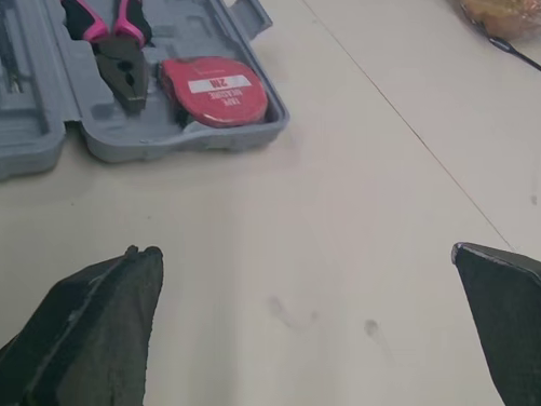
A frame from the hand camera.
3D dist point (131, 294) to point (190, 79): 19.5cm
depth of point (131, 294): 8.0cm
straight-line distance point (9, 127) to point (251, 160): 12.5cm
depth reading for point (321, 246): 23.9cm
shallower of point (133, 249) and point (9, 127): point (133, 249)
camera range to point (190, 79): 25.2cm
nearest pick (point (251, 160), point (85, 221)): point (85, 221)
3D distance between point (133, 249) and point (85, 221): 12.5cm
